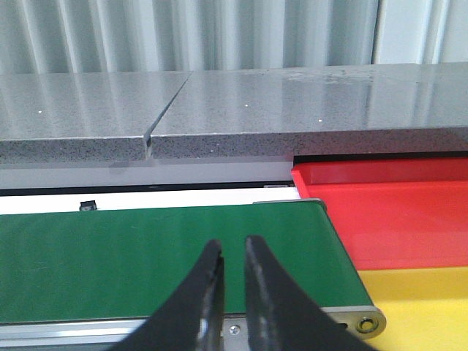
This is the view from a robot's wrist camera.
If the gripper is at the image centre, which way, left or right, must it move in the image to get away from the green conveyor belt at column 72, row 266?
right
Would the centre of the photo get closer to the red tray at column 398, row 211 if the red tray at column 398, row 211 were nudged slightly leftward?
yes
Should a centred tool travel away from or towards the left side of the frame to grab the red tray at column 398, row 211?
away from
